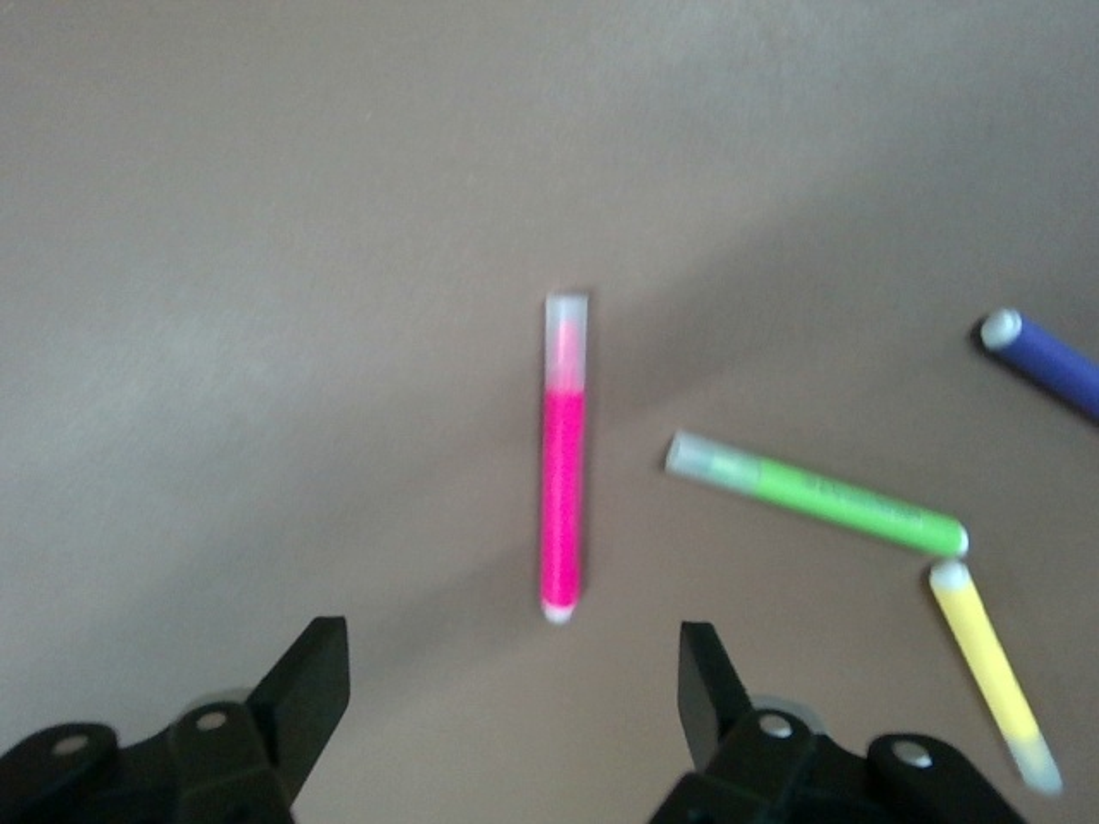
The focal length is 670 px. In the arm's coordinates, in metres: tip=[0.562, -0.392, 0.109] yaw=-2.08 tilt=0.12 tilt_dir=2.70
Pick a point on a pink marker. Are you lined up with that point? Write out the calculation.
Pink marker: pixel (564, 478)
Where the gripper would land: (526, 512)
Offset right in the picture ~ 0.015 m
Offset up in the picture ~ 0.018 m
Picture right, in the arm's axes = (cos(yaw), sin(yaw)) = (cos(-2.08), sin(-2.08)) = (-0.487, -0.873)
Picture up, in the arm's axes = (-sin(yaw), cos(yaw)) = (0.873, -0.487)
Move = offset right * picture right + offset up * picture up = 0.015 * (-0.487, -0.873) + 0.018 * (0.873, -0.487) = (0.008, -0.022) m
Goal = tip + move = (0.562, -0.392) + (0.008, -0.022) = (0.570, -0.414) m
Length of the move = sqrt(0.008**2 + (-0.022)**2) = 0.023 m
Lined up (within 0.02 m)? 0.023 >= 0.02, so no
